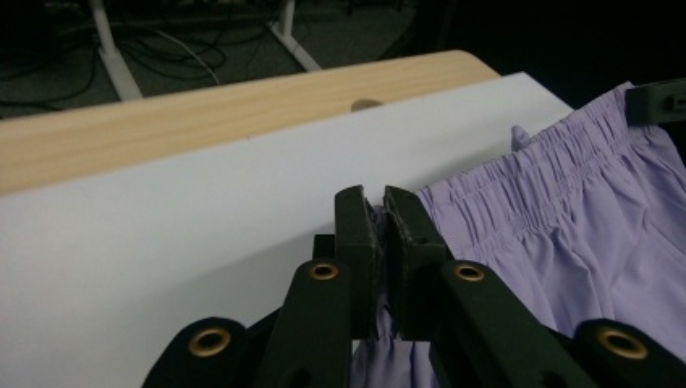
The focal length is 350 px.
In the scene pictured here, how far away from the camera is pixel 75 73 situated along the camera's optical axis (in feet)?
4.127

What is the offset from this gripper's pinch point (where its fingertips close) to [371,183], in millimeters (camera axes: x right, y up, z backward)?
(13, 14, -168)

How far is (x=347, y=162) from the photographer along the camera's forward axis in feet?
0.949

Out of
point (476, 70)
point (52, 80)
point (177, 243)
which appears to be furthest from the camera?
point (52, 80)

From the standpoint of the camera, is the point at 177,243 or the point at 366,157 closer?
the point at 177,243

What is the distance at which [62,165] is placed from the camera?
0.252 meters

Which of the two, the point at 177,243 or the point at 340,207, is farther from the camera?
the point at 177,243

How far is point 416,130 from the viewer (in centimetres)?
33.9

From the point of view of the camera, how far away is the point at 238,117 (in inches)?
12.86

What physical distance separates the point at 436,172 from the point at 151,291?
23.1 cm

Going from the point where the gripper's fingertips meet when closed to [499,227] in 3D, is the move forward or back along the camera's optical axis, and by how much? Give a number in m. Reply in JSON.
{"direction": "forward", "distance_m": 0.062}

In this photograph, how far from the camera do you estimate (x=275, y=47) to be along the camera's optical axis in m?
1.643

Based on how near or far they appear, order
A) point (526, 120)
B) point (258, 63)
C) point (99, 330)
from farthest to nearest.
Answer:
point (258, 63) → point (526, 120) → point (99, 330)

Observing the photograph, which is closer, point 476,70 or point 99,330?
point 99,330

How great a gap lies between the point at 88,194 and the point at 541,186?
0.880 feet

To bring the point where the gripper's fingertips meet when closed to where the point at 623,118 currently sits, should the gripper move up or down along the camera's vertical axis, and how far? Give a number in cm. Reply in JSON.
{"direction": "up", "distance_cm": 5.4}

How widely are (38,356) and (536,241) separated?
0.808 ft

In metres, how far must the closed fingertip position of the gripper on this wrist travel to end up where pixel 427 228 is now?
0.029

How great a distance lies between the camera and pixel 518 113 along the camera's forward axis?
0.405 metres

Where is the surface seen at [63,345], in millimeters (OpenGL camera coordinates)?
(-133, -73, -166)

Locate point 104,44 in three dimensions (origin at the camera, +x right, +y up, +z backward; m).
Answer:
(-0.865, 0.542, -1.265)

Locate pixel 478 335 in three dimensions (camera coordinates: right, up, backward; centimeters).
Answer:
(2.1, -2.2, -5.5)

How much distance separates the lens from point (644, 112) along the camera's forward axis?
212 mm

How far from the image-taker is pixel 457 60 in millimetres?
504

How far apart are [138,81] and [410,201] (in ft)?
4.845

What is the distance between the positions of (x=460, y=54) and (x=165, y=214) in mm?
471

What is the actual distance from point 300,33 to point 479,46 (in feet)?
3.152
